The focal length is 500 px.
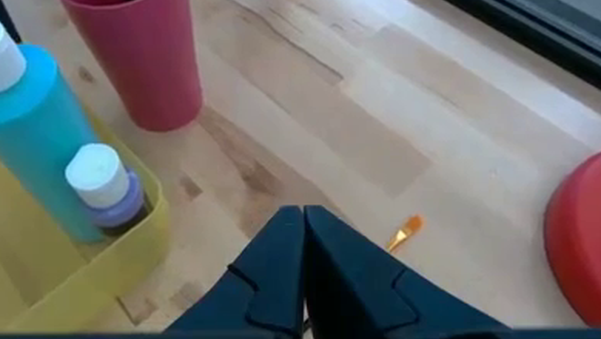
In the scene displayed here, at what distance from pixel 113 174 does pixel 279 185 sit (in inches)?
5.30

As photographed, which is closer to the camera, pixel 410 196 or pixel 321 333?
pixel 321 333

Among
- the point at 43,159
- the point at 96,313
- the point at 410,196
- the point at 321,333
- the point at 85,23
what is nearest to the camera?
the point at 321,333

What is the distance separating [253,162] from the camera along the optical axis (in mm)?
358

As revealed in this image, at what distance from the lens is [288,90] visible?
0.391 meters

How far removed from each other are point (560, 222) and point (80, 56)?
379 millimetres

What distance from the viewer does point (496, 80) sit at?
394 mm

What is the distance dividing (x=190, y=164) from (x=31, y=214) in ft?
0.376

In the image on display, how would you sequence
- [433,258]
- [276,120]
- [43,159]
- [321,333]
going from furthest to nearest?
[276,120], [433,258], [43,159], [321,333]

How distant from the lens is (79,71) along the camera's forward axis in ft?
1.323

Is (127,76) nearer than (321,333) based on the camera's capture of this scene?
No

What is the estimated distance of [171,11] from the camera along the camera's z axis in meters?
0.282

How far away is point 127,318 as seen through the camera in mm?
301

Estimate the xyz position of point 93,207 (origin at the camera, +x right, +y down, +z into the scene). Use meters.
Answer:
(-0.105, 0.019, 0.247)

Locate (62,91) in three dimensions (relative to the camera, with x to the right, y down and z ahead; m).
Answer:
(-0.113, -0.037, 0.228)

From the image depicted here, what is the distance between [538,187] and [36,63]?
313 millimetres

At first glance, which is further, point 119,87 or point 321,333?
point 119,87

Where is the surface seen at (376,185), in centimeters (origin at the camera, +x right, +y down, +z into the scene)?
(5.1, 1.1, 34.8)

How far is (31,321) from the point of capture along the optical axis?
244 mm

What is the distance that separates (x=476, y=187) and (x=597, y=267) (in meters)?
0.083

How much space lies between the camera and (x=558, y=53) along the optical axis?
397mm

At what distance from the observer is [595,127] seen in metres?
0.371

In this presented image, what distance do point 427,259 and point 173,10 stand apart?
0.708 ft
